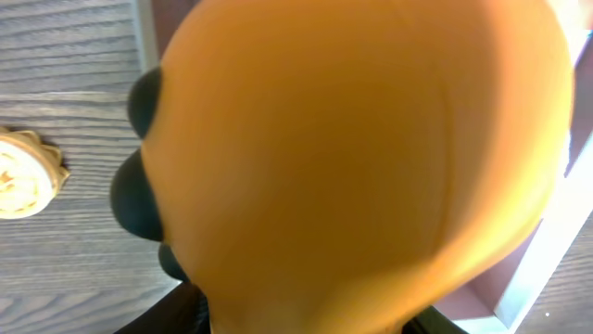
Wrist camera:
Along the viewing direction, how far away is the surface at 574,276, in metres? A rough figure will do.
0.32
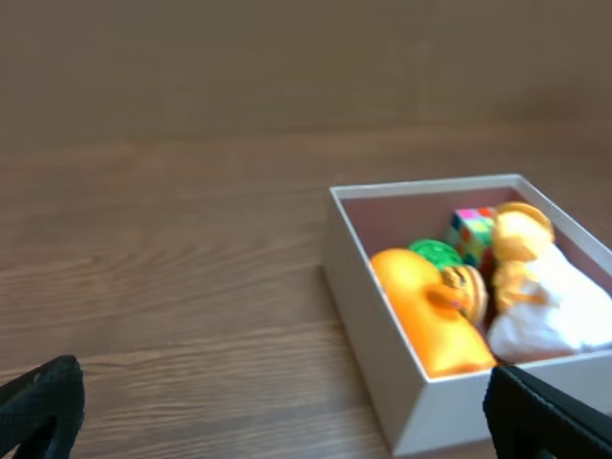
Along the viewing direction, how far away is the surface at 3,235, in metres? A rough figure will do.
0.42
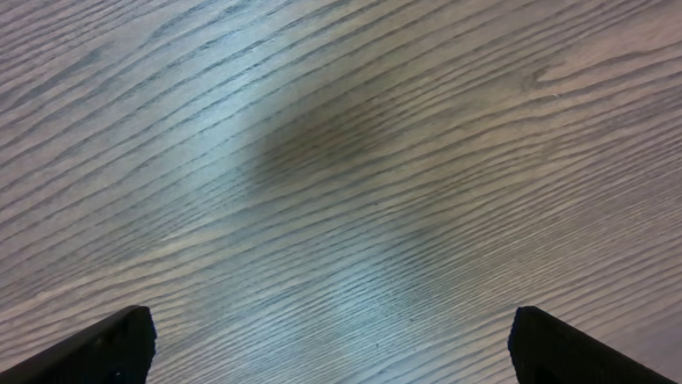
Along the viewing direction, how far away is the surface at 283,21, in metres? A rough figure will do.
0.22
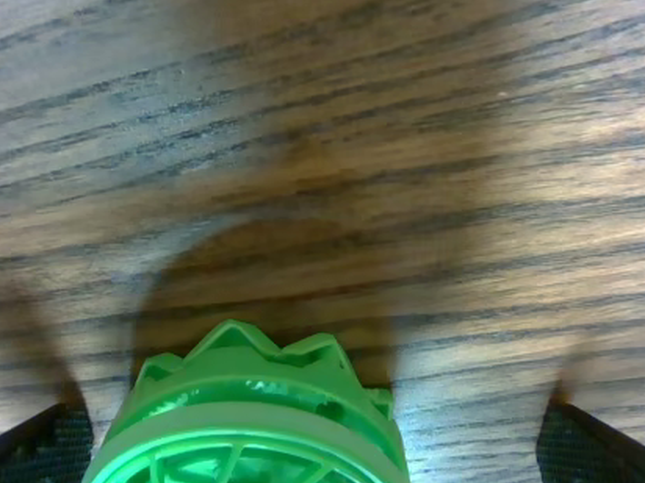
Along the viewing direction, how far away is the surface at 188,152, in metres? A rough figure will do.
0.07
